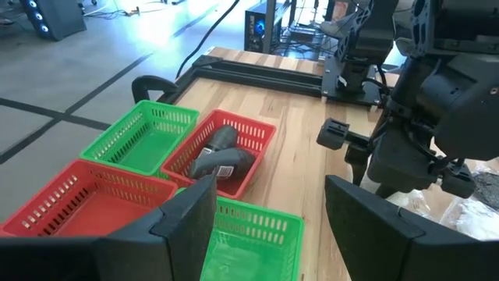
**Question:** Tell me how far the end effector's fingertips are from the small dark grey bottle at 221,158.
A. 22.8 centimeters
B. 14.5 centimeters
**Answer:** A

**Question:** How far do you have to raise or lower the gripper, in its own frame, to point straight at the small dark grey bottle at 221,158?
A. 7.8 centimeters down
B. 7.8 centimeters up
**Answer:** A

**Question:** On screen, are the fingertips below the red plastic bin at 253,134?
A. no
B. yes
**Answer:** B

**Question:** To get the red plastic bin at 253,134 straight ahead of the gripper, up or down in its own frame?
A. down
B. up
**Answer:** A

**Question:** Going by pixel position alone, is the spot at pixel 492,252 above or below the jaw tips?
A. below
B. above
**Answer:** A

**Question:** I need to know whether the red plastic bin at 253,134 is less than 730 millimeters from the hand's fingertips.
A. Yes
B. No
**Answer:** A

